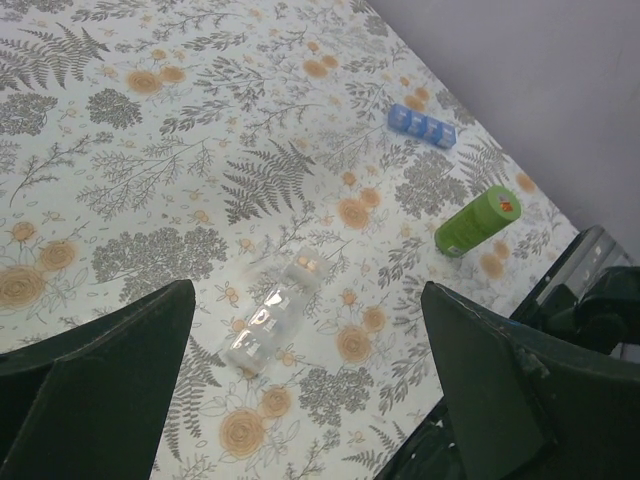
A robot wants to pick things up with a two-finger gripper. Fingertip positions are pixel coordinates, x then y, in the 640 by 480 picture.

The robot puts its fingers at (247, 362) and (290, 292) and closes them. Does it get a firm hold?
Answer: No

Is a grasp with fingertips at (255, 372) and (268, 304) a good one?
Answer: No

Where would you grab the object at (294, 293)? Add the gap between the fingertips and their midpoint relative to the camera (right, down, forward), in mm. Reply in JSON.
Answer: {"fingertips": [[242, 305], [296, 346]], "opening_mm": 70, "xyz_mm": [-44, 84, 401]}

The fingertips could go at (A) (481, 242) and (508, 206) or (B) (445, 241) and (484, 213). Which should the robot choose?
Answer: A

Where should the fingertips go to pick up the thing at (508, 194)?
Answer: [[469, 193], [505, 237]]

